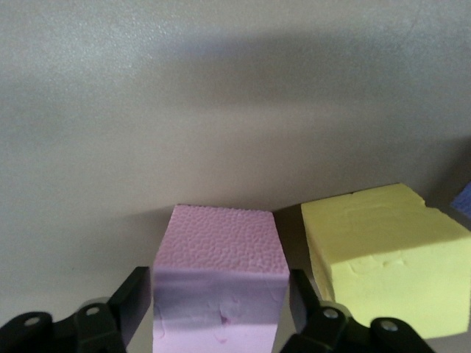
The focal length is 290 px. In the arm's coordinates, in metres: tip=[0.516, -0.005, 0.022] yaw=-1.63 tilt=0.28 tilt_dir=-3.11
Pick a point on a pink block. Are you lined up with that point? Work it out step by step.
Pink block: at (221, 242)
Going straight down, the gripper lands at: (219, 287)
Offset right in the picture ≈ 0.002 m
Offset up in the picture ≈ 0.035 m
Picture right, in the arm's axes = (cos(yaw), sin(yaw)) = (cos(-1.63), sin(-1.63)) = (-0.059, -0.998)
Picture up, in the arm's axes = (-sin(yaw), cos(yaw)) = (0.998, -0.059)
Move = offset right * picture right + offset up * picture up = 0.002 * (-0.059, -0.998) + 0.035 * (0.998, -0.059) = (0.035, -0.004) m
Goal = tip + move = (0.516, -0.005) + (0.035, -0.004) = (0.551, -0.009) m
Length of the move = sqrt(0.035^2 + (-0.004)^2) = 0.035 m
Lined up (within 0.02 m)? 0.035 >= 0.02, so no
